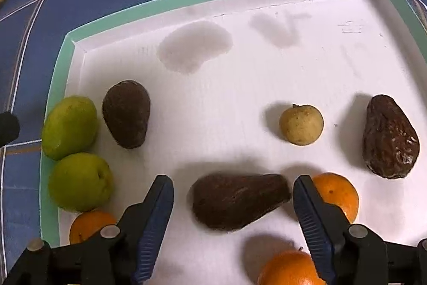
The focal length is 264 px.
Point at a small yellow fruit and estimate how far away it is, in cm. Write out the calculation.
Location: (301, 124)
Edges: (278, 124), (324, 126)
Size in the image = √((324 − 278)² + (126 − 124)²) = 46 px
Actual size ≈ 2.7 cm
Distance = focal length × actual size ÷ size in the image = 264 × 2.7 ÷ 46 = 15.5 cm
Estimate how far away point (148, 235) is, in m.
0.075
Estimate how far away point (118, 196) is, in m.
0.165
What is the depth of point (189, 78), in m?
0.193
